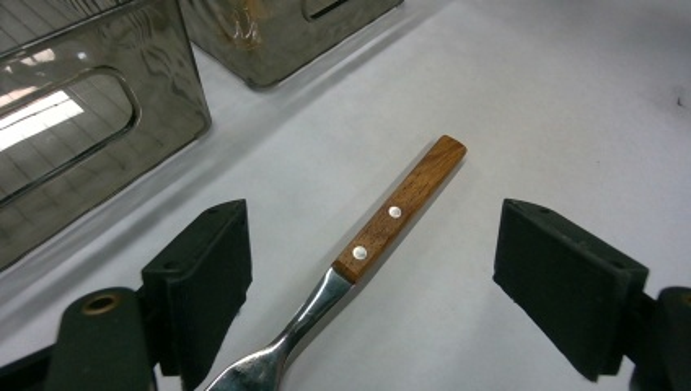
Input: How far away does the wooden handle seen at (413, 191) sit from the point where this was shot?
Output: 16.9 cm
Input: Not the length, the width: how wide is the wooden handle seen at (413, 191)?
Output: 1.4 cm
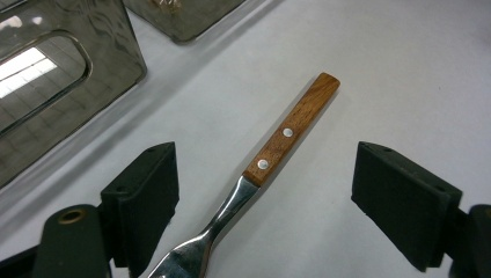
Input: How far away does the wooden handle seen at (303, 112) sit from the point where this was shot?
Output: 16.1 cm
